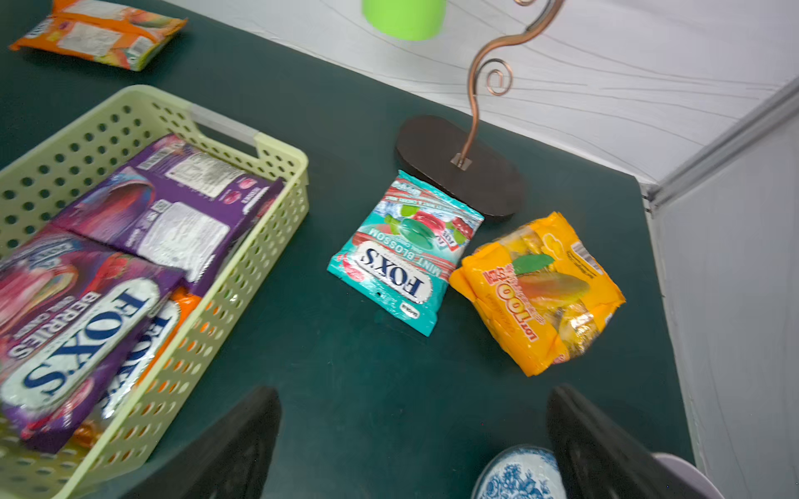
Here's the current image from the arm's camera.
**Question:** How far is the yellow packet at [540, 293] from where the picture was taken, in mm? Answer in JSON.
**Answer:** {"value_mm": 321}

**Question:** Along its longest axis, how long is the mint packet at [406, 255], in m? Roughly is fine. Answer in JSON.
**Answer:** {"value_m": 0.18}

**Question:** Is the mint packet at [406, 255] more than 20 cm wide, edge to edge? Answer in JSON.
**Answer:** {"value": false}

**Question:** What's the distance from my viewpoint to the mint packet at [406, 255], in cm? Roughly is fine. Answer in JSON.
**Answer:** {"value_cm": 35}

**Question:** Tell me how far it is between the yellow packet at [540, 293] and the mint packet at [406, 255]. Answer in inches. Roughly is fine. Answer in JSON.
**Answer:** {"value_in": 6}

